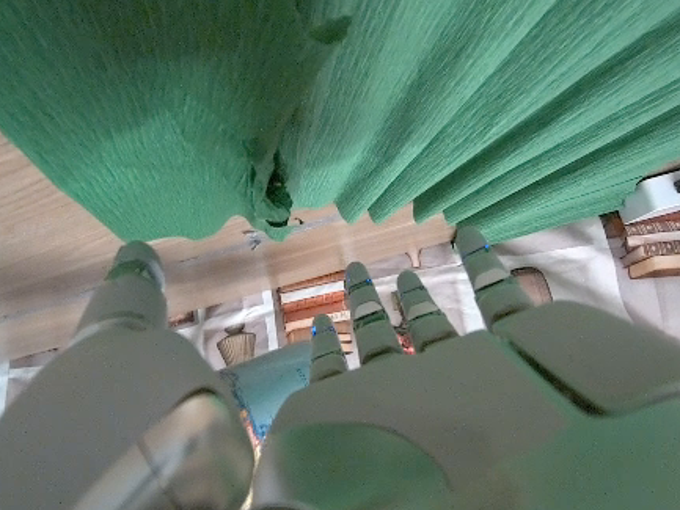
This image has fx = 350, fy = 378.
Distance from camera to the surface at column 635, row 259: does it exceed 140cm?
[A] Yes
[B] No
B
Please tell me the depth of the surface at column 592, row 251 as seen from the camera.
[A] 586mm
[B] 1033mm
A
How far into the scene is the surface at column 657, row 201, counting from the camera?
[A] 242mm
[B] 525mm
B
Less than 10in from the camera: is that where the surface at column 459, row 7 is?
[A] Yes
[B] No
A
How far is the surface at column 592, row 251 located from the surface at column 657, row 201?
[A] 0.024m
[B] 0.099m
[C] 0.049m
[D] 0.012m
B
